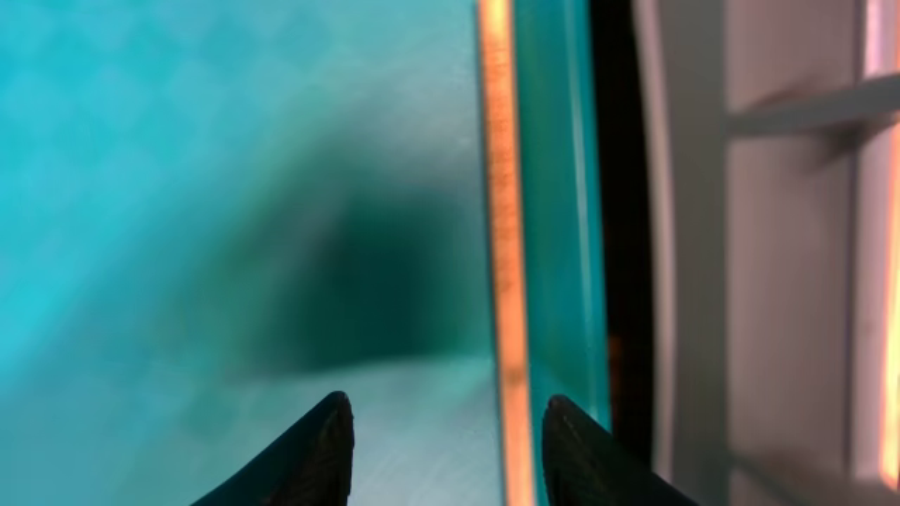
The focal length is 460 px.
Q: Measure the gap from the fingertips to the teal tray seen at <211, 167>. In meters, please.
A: 0.081 metres from the fingertips.
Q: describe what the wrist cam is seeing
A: Two black gripper fingers over a blurry teal surface with an orange strip running along it, next to a dark gap and a grey frame-like structure on the right.
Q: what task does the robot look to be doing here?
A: Unclear, maybe moving over the teal surface
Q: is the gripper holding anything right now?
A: No, there's nothing between the fingers.
